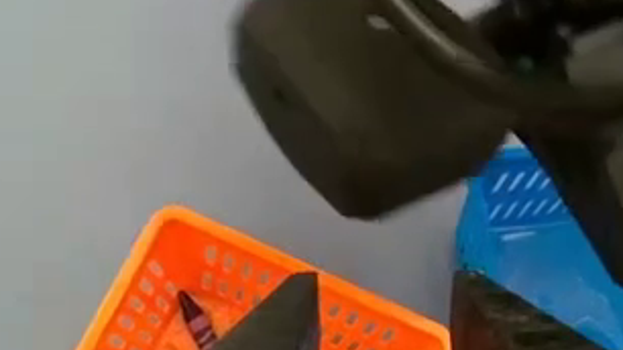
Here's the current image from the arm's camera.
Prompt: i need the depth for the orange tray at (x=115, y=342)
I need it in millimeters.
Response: about 222 millimeters

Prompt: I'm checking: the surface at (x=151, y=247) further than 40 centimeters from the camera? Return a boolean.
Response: false

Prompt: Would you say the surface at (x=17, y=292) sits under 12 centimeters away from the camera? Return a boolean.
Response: false

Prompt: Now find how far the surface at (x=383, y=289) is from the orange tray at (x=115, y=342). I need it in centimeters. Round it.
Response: about 11 centimeters

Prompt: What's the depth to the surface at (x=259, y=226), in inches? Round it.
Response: about 11 inches

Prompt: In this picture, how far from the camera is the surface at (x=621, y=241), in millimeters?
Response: about 184 millimeters

